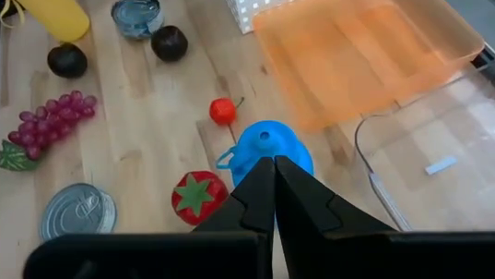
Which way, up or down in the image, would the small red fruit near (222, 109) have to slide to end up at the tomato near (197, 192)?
down
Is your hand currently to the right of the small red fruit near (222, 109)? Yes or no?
yes
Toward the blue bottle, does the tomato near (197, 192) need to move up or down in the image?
up
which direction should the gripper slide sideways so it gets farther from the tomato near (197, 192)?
right
